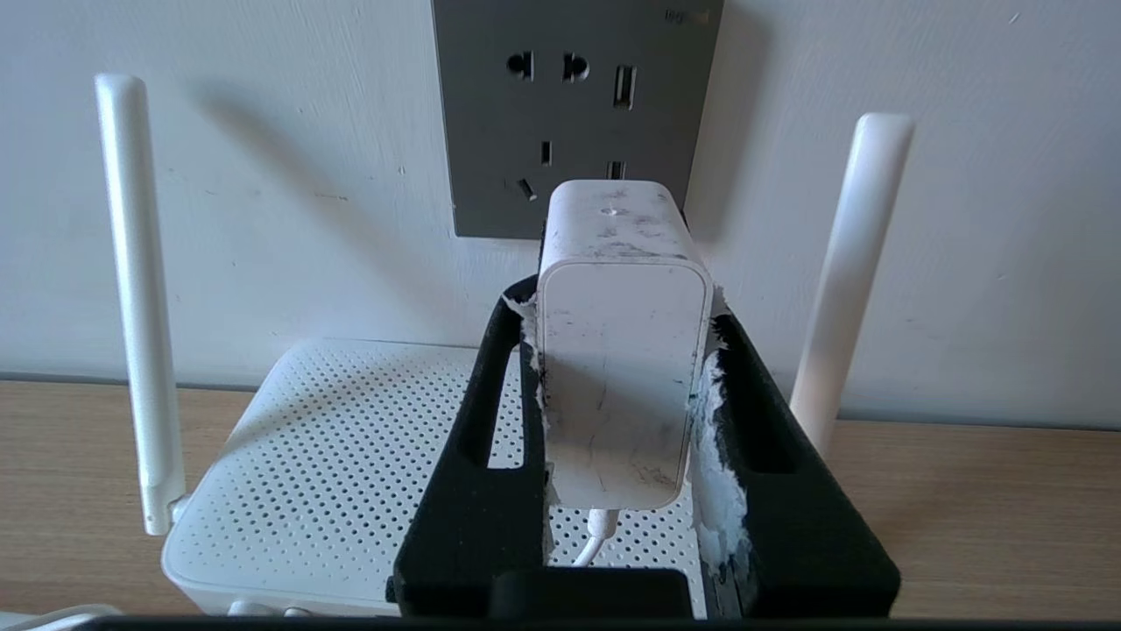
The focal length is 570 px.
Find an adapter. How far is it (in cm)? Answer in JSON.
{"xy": [622, 350], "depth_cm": 10.0}
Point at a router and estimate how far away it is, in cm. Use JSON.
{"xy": [350, 473], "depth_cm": 23.4}
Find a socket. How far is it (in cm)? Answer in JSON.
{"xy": [573, 115], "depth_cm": 20.0}
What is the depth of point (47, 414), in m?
0.292
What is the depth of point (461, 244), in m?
0.250
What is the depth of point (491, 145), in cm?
21.0
